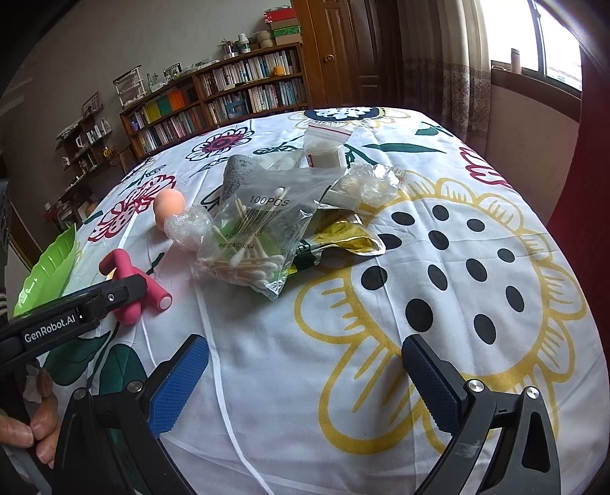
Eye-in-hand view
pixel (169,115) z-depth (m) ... 1.380
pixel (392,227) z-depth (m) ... 0.172
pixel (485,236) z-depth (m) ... 0.151
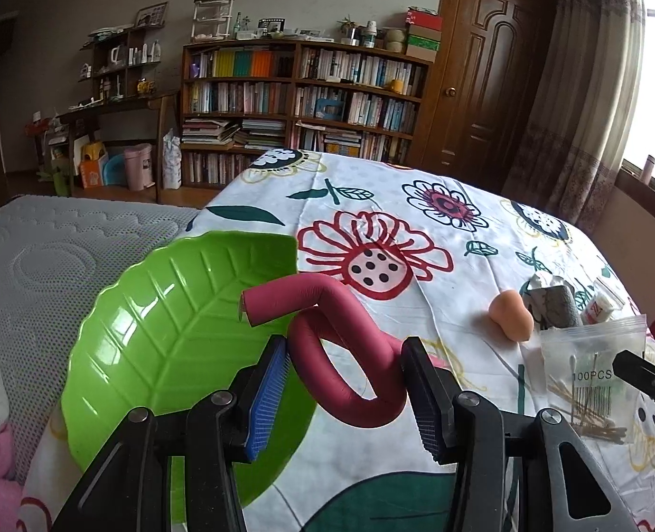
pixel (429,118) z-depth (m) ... 1.689
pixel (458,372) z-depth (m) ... 0.215
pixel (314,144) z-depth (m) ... 1.775
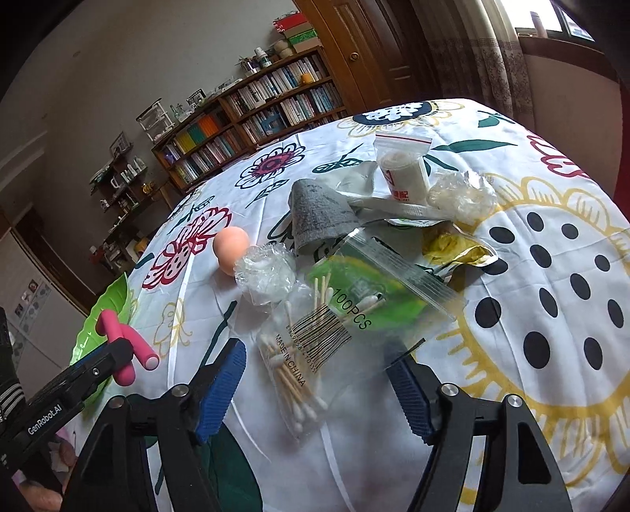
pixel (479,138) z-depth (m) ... 0.214
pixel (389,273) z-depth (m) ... 0.140
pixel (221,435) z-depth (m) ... 0.127
